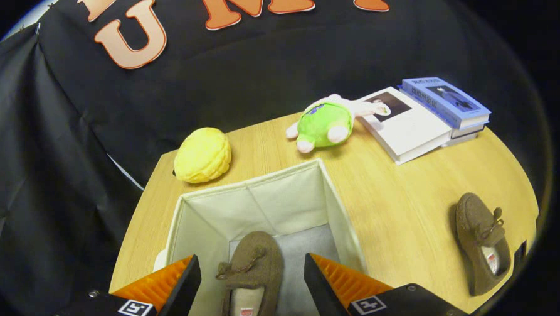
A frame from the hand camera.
Operator: At what distance from the camera does the surface at 252,108 appear?
Robot: 75.9cm
Operator: How much distance separates the camera from the surface at 251,255?
Robot: 29.0cm
Operator: How far does the surface at 313,206 lie from the point of view of this shot?
Robot: 28.5cm
Operator: i need the depth for the surface at 269,159
Robot: 54.3cm
